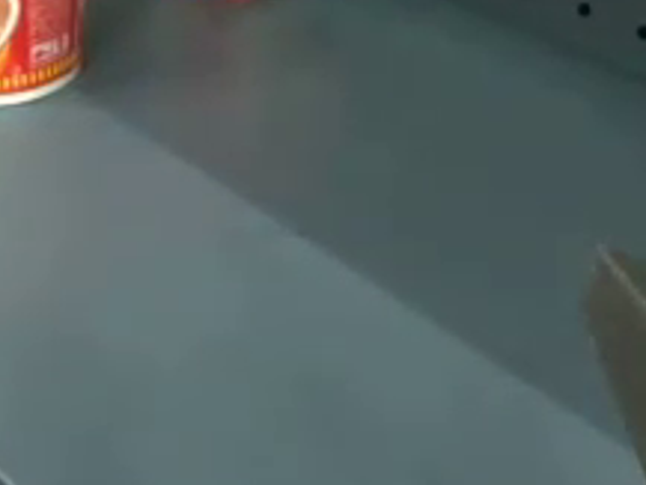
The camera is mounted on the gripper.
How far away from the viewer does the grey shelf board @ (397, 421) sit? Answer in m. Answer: About 0.262m from the camera.
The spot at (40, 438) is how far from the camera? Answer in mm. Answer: Its depth is about 245mm.
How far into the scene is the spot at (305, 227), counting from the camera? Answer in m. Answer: I'd estimate 0.318m.
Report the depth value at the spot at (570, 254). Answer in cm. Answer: The camera is 31.9cm from the spot at (570, 254).
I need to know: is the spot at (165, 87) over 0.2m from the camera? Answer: Yes.
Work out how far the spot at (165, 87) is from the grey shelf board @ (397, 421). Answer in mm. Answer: Estimated: 175mm.
